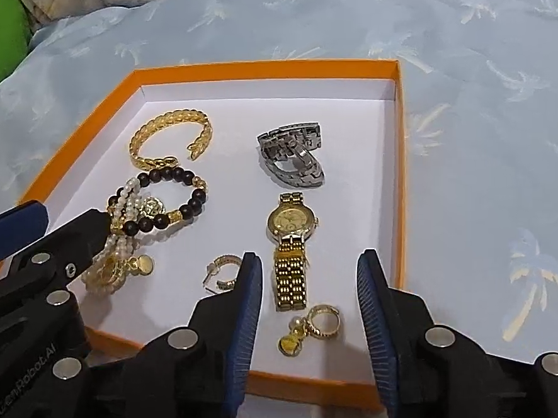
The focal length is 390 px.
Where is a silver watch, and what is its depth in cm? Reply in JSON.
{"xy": [294, 155], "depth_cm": 21.6}
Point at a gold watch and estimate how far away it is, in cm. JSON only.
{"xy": [291, 250], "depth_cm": 17.4}
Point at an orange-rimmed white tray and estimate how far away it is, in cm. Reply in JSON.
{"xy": [400, 149], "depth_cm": 18.9}
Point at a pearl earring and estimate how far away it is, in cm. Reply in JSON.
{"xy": [312, 328], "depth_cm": 14.7}
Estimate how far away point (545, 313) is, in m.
0.137
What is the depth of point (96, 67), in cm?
34.7
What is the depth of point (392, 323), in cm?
8.3
